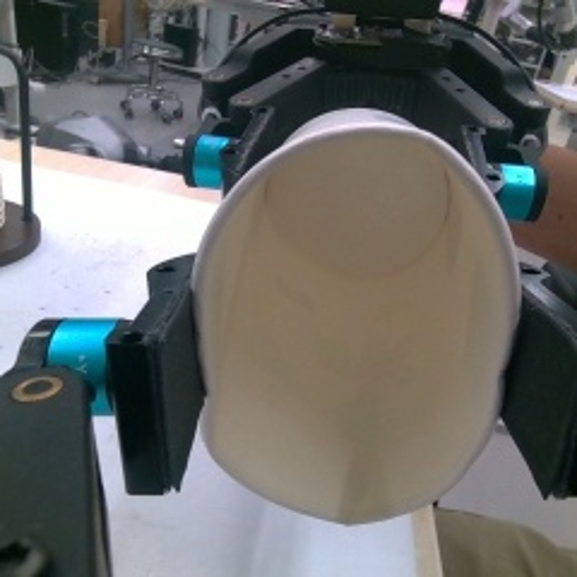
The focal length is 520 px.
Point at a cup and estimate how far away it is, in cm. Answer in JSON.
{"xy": [357, 272], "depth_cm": 12.1}
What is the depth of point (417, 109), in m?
0.18
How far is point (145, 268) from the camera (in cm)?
38.6
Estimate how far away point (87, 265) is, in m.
0.38
